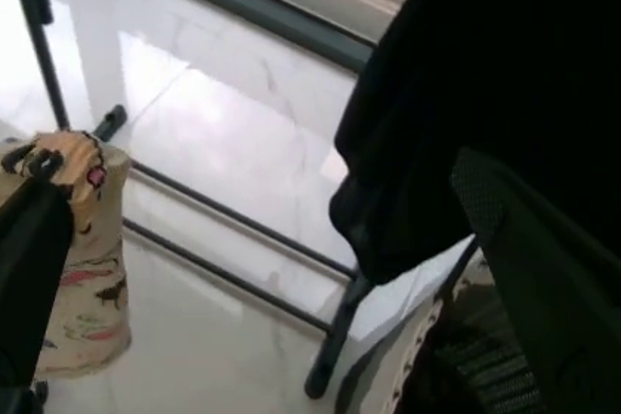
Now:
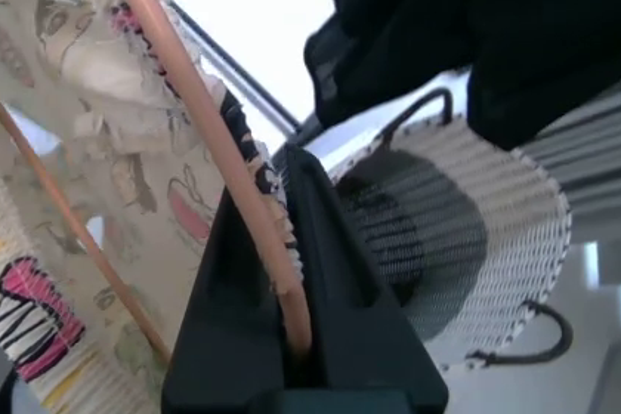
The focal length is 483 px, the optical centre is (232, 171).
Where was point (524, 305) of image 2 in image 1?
out of view
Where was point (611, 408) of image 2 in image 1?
out of view
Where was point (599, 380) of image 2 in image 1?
out of view
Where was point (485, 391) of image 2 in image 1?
out of view
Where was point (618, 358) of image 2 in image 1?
out of view
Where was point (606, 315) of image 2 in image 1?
out of view
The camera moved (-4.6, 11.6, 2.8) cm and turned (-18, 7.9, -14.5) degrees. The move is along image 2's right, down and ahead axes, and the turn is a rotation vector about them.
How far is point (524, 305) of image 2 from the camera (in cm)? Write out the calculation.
Same point in image 1: out of view, so can't triangulate
Depth ~ 70.9 cm
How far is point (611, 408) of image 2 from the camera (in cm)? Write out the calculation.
Same point in image 1: out of view, so can't triangulate
Depth ~ 128.5 cm
